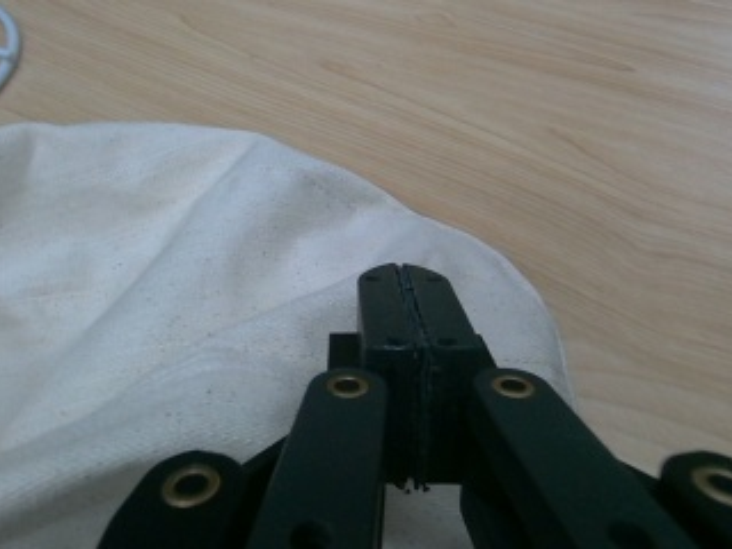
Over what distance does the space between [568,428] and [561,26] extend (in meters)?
0.261

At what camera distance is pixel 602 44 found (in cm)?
25.3

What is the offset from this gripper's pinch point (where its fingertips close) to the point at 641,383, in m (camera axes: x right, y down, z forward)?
(0.083, 0.029, 0.051)

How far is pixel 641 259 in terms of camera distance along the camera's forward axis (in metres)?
0.188

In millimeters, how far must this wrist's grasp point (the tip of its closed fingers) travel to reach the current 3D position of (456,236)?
81

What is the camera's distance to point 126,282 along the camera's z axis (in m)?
0.180

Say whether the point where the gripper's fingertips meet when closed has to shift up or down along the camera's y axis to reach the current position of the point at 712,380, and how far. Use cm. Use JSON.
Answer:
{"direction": "down", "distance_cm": 2.8}

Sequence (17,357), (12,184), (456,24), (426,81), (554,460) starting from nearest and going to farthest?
1. (554,460)
2. (17,357)
3. (12,184)
4. (426,81)
5. (456,24)

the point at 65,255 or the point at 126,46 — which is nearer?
the point at 65,255

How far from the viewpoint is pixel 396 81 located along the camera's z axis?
24.2 centimetres

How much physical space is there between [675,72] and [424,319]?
232 millimetres

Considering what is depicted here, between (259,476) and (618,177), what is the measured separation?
199 millimetres

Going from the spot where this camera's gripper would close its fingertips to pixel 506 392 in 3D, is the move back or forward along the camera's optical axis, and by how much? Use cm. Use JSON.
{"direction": "back", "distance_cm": 4.2}

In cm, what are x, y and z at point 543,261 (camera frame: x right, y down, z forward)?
(6.6, -0.5, 18.8)

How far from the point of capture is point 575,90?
0.236 meters

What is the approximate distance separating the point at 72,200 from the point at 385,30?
17.5cm

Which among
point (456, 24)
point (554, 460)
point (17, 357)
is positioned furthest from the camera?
point (456, 24)

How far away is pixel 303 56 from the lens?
0.831 ft

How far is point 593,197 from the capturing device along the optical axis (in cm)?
20.3

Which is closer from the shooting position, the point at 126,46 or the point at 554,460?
the point at 554,460

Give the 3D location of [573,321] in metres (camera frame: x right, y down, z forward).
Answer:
(0.072, 0.016, 0.175)

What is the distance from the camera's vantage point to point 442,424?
80 mm

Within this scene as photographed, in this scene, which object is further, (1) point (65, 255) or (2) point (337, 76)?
(2) point (337, 76)

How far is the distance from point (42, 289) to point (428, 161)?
6.30 inches

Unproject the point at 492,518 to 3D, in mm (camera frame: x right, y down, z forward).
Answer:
(17, 32, 66)

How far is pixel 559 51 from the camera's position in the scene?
25.1 centimetres

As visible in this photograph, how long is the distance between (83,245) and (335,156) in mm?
107
